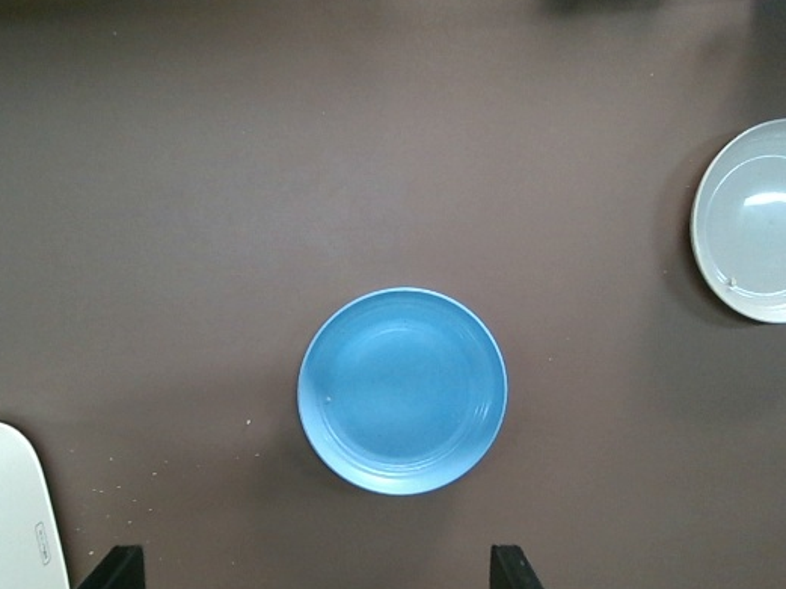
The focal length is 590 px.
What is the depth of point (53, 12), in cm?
51.7
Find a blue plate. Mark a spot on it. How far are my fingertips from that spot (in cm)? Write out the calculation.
Where the fingertips would meet: at (320, 555), depth: about 16.4 cm
Blue plate: at (403, 388), depth: about 56.6 cm
Forward = object depth - fingertip depth = 56.6 - 16.4 = 40.2 cm
Right of the fingertips: about 5.6 cm
Down from the fingertips: about -0.9 cm
Distance = sqrt(forward^2 + right^2 + down^2) = sqrt(40.2^2 + 5.6^2 + (-0.9)^2) = 40.6 cm
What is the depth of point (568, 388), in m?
0.588
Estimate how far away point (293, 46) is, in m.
0.537
